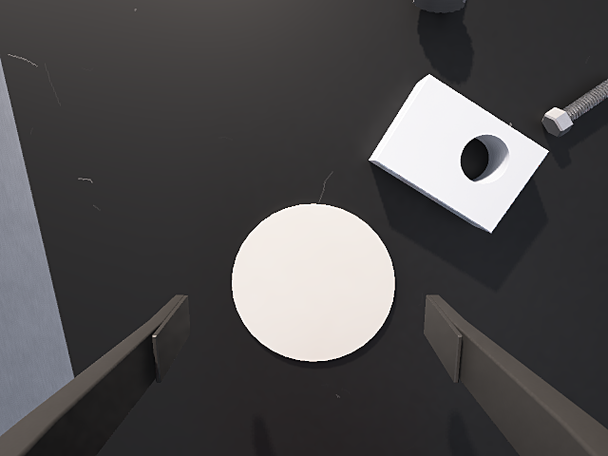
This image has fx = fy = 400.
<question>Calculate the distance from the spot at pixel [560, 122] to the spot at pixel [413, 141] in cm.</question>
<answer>7</answer>
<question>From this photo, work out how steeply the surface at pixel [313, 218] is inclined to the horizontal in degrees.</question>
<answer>0</answer>
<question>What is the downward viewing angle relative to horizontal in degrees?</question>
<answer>80</answer>
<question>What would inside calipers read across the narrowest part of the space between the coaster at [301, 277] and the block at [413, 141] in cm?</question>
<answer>3</answer>
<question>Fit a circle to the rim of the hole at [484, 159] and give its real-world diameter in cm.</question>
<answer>2</answer>
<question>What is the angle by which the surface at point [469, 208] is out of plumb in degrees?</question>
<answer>90</answer>
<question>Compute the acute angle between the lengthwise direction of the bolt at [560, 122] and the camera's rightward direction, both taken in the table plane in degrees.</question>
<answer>36</answer>
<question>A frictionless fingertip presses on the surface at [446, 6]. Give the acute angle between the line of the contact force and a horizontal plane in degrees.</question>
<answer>0</answer>
